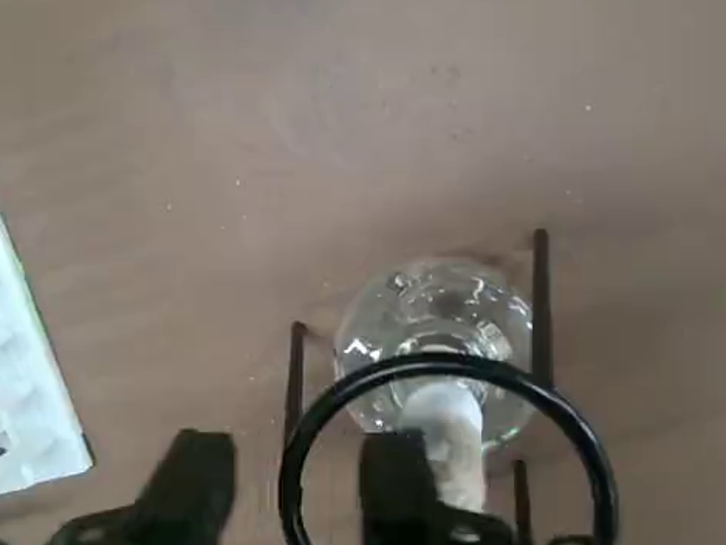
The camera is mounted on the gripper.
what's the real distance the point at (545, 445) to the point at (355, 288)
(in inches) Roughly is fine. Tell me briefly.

The real-world distance between the point at (545, 445) and the point at (355, 288) is approximately 4 in.

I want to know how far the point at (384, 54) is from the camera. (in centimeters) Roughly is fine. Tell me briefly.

The point at (384, 54) has a depth from the camera of 24 cm.

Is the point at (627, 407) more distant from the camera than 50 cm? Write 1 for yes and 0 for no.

0

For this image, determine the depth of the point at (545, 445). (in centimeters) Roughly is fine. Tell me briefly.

The z-distance from the camera to the point at (545, 445) is 27 cm.

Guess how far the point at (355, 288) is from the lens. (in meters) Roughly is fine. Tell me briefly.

From the viewpoint of this photo, the point at (355, 288) is 0.26 m away.

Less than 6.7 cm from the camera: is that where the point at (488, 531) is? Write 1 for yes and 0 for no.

0

